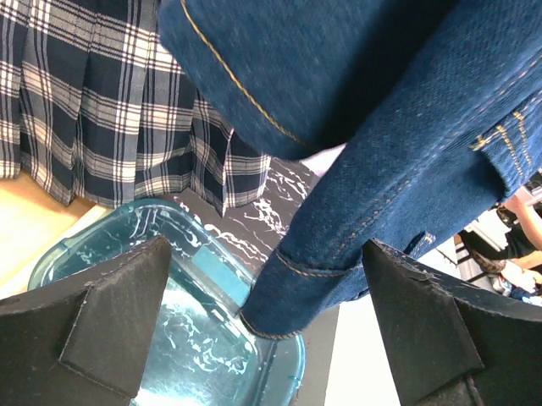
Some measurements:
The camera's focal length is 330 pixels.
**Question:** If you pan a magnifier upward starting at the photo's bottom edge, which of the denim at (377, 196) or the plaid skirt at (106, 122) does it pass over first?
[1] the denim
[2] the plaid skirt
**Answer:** 1

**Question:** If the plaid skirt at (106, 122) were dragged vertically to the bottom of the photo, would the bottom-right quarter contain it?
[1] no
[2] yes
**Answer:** 1

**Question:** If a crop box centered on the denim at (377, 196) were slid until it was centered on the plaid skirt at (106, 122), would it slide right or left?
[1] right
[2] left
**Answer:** 2

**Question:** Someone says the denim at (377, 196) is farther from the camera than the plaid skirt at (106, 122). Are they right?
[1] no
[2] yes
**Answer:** 1

